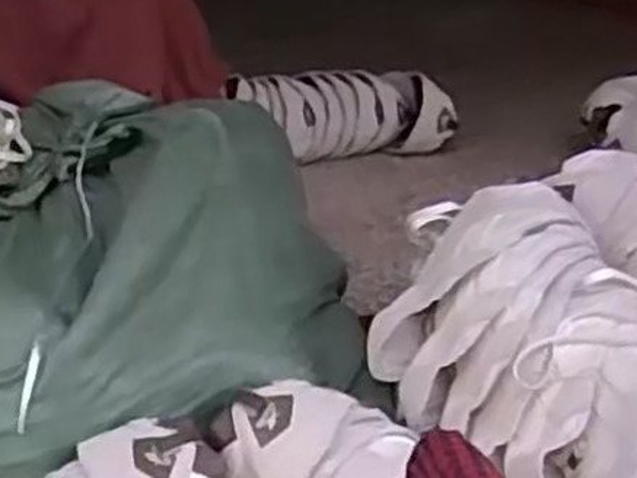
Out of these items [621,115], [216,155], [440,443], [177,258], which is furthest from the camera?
[621,115]

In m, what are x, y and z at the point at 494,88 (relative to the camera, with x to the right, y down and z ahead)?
(0.424, -0.367, 2.510)

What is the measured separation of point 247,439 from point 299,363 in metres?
0.15

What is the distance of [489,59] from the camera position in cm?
250.8

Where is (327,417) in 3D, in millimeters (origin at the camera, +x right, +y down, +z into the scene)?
(6, 139, 799)

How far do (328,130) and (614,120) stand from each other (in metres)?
0.43

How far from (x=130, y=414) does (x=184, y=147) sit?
0.865 feet

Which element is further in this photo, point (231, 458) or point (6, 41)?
point (6, 41)

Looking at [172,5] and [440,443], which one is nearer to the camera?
[440,443]

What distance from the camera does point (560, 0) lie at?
2.33m

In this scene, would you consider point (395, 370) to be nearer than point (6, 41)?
Yes

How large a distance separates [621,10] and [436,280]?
1512 mm

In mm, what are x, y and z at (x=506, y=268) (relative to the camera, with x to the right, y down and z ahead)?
(152, 24, 852)

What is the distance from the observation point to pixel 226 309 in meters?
0.89

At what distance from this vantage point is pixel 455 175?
159.6 cm

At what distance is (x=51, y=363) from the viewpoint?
78.7 cm

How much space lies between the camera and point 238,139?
3.303ft

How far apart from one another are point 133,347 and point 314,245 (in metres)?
0.28

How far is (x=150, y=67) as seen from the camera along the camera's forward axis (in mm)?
1335

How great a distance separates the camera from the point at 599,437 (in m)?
0.79

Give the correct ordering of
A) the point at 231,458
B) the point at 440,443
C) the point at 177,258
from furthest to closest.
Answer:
1. the point at 177,258
2. the point at 231,458
3. the point at 440,443

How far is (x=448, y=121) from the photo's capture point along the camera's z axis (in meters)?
1.67

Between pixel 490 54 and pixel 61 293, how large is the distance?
1844 mm
